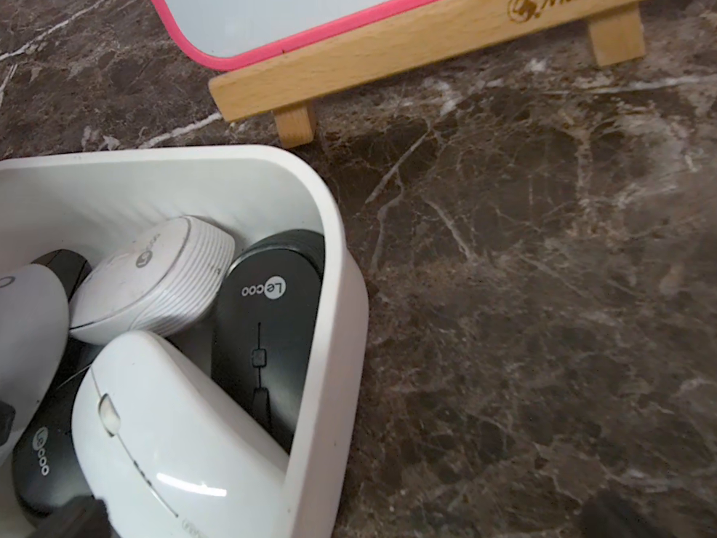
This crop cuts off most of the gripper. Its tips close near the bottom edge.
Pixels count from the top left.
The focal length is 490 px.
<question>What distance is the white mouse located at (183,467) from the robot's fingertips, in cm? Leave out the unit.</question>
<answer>9.2</answer>
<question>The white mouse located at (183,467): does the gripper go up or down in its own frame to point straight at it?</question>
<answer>down</answer>
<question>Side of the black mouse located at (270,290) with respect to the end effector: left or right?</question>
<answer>left</answer>
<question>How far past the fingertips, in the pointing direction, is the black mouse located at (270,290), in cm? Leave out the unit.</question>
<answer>11.0</answer>
